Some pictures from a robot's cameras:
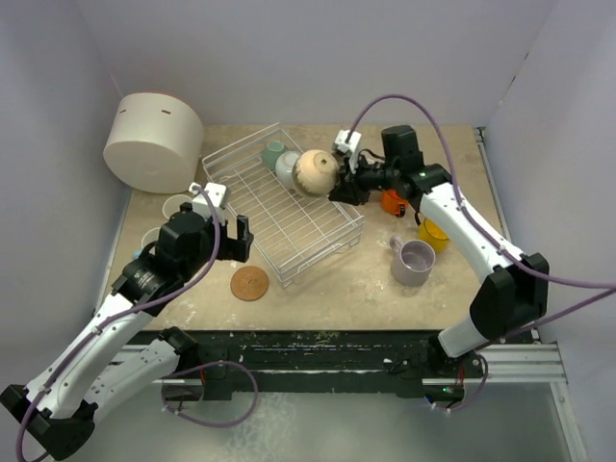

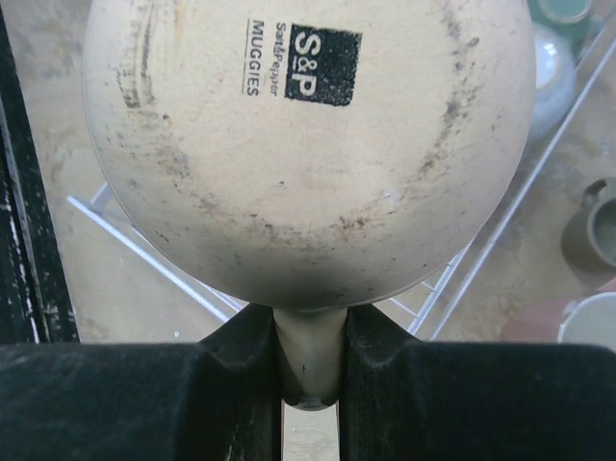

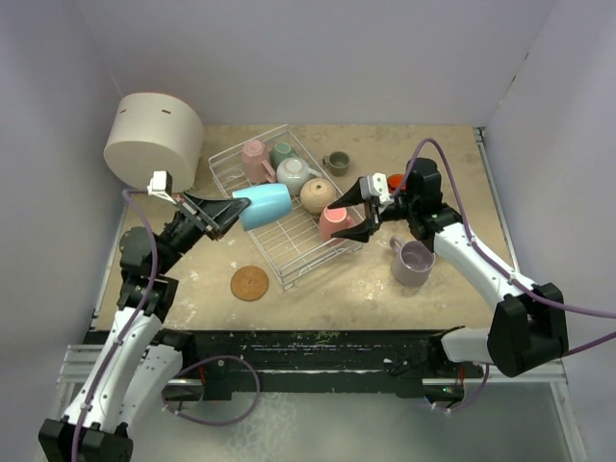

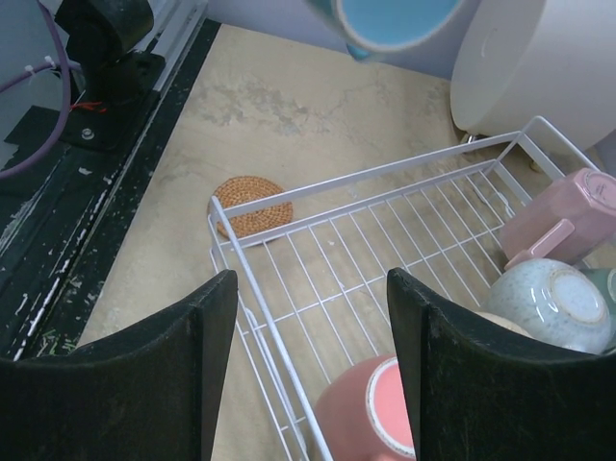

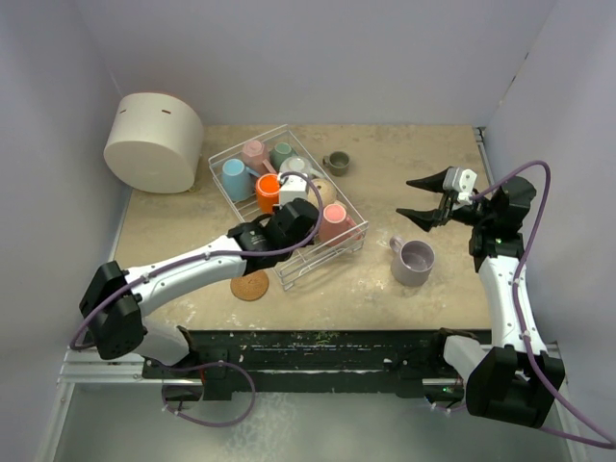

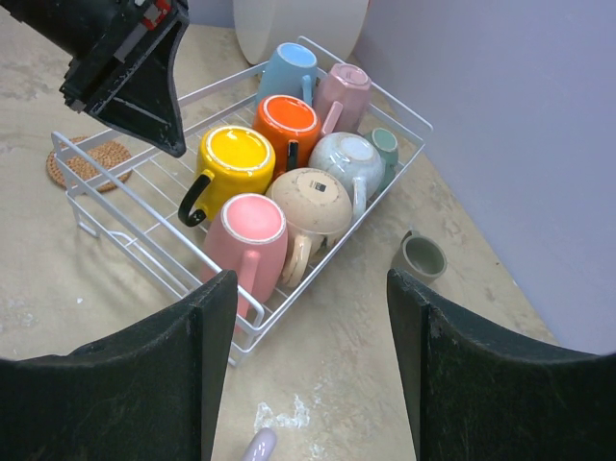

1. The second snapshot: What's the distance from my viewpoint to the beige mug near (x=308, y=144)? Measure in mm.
62 mm
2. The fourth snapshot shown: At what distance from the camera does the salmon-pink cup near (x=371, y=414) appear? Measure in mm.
216 mm
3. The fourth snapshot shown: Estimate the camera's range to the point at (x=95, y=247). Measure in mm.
394 mm
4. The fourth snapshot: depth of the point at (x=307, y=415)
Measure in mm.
215 mm
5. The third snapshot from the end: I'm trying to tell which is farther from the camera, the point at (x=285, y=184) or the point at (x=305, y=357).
The point at (x=285, y=184)
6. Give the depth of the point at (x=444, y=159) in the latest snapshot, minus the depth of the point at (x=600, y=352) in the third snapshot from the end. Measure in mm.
411 mm
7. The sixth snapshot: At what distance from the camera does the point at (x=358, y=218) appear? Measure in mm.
434 mm
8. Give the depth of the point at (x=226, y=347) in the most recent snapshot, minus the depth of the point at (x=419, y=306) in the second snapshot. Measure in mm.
-227 mm
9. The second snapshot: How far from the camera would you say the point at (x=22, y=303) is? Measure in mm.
385 mm
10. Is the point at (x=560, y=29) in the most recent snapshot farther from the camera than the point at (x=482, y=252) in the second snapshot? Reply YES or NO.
YES
